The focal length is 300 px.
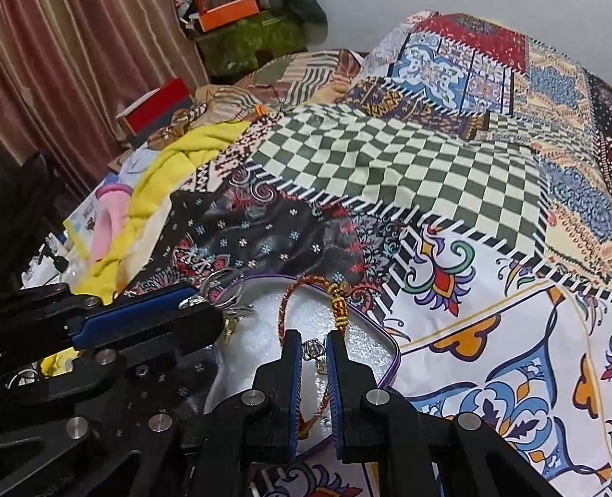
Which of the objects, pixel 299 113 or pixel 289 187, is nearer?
pixel 289 187

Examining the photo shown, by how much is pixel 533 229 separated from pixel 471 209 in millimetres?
47

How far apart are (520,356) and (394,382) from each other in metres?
0.07

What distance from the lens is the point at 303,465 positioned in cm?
12.5

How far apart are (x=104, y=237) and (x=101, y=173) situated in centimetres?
110.3

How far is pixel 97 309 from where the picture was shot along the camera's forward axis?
0.305 feet

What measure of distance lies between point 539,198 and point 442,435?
0.616 ft

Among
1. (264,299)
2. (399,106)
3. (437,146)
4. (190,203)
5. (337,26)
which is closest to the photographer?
(264,299)

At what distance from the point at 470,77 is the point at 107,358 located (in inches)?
23.04

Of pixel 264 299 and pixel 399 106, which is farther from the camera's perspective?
pixel 399 106

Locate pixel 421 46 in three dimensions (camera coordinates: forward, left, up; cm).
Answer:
(40.9, -20.2, 36.2)

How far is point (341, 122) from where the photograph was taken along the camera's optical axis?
26.7 centimetres

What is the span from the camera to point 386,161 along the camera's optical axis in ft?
0.71

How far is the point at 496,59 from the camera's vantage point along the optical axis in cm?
39.7

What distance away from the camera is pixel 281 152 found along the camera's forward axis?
253 mm

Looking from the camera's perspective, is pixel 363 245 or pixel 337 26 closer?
pixel 363 245

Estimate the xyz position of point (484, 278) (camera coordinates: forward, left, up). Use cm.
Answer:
(14.2, -9.9, -1.5)

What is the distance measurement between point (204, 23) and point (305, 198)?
1.41 meters

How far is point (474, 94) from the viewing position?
38.7cm

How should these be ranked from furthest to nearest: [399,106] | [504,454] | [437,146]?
[399,106]
[437,146]
[504,454]

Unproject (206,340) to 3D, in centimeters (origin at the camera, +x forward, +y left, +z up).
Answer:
(10.6, 3.8, -3.5)

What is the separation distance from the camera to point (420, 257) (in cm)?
16.7

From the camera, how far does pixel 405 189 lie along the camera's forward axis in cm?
18.9
